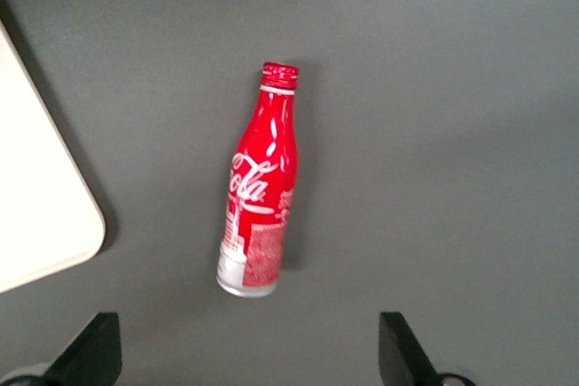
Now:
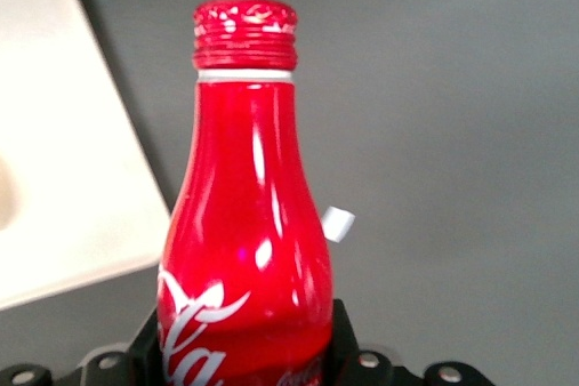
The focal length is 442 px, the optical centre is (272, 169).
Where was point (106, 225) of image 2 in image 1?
[43, 225]
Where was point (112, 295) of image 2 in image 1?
[55, 294]
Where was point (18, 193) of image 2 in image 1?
out of view
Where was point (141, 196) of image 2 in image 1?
[72, 195]
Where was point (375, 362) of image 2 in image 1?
on the gripper
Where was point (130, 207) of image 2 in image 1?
[63, 205]
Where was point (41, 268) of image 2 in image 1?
out of view
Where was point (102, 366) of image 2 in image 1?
on the gripper
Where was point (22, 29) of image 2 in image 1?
out of view
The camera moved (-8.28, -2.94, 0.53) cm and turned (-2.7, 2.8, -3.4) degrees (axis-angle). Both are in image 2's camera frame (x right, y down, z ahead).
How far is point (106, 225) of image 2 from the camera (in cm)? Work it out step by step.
Same point in image 1: (43, 225)
Lens distortion: small
Corrected for the turn = (43, 225) rotated by (2.7, -2.8, 3.4) degrees = (14, 191)
Shift in x = 14 - 106 = -92 px
Pixels from centre = 14 - 272 = -258 px
Depth = (focal length * move right - pixels from centre * move ahead) / shift = (442 * (-8.28) - (-258) * 0.53) / (-92) = (-3659.76 - (-136.74)) / (-92) = -3523.02 / (-92) = 38.3 cm
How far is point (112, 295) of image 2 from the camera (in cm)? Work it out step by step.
Same point in image 1: (55, 294)
Lens distortion: small
Corrected for the turn = (55, 294) rotated by (2.7, -2.8, 3.4) degrees = (24, 261)
Shift in x = 24 - 112 = -88 px
Pixels from centre = 24 - 272 = -248 px
Depth = (focal length * move right - pixels from centre * move ahead) / shift = (442 * (-8.28) - (-248) * 0.53) / (-88) = (-3659.76 - (-131.44)) / (-88) = -3528.32 / (-88) = 40.1 cm
